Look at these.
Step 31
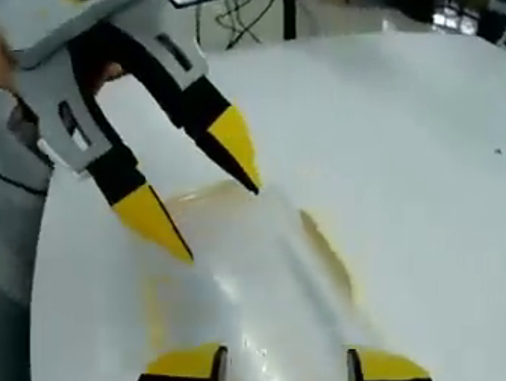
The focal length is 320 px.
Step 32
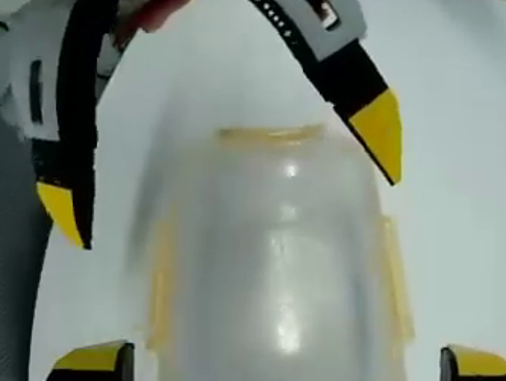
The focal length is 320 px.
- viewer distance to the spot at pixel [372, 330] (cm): 18.3
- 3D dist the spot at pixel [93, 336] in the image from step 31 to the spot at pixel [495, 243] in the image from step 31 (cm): 38.1
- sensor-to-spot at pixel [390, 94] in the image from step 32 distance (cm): 10.4
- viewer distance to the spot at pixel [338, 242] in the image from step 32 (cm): 21.8
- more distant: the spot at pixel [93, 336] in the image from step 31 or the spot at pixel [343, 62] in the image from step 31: spot at pixel [343, 62] in the image from step 31
